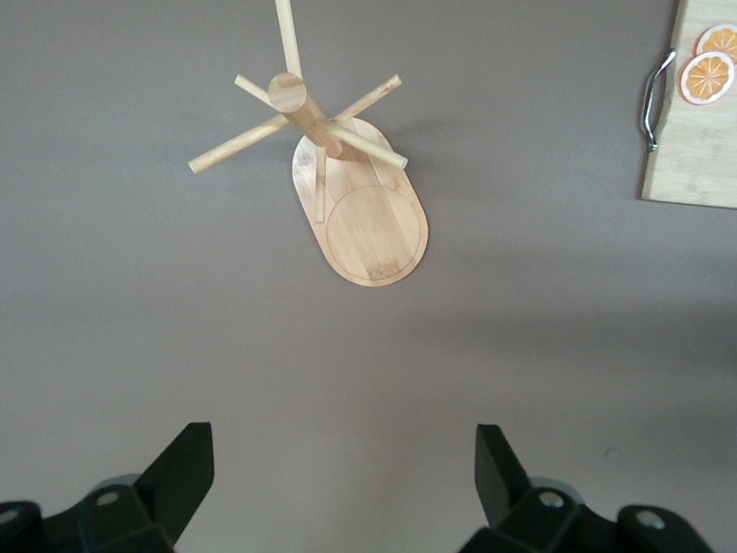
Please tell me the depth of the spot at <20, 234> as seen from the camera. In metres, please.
0.584m
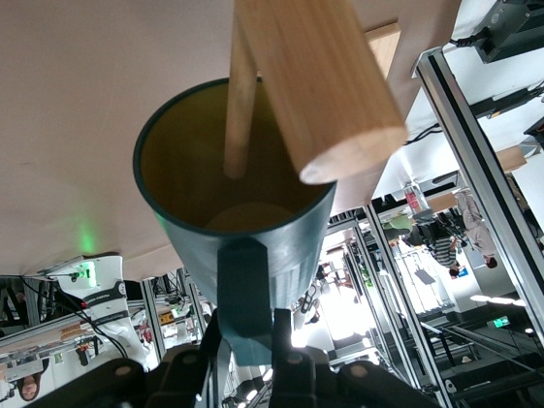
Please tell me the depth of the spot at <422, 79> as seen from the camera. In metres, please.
0.647m
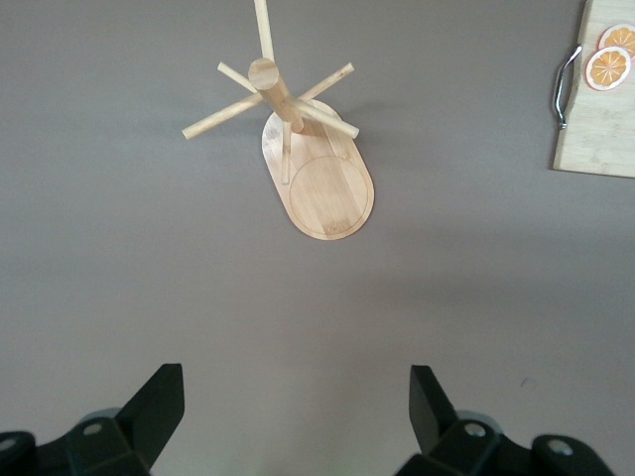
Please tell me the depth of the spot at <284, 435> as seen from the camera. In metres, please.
0.666m
